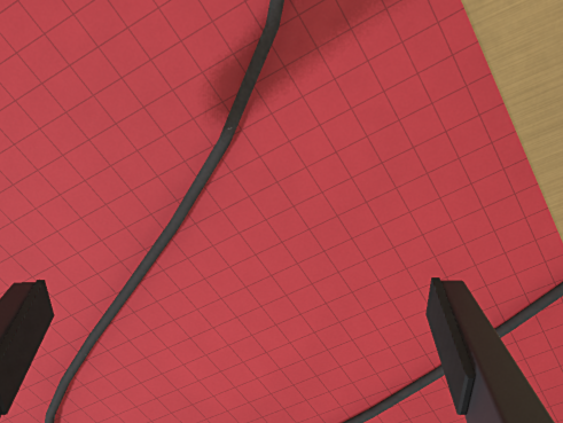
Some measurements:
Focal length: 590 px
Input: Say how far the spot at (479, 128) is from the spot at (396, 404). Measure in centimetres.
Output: 9.8 centimeters.
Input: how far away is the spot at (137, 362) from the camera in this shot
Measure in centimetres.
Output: 19.0 centimeters.
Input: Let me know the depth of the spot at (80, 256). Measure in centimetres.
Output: 16.6 centimeters.
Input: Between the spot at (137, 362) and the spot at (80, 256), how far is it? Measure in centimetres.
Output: 4.4 centimeters.
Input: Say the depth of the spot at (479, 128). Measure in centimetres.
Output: 14.5 centimeters.
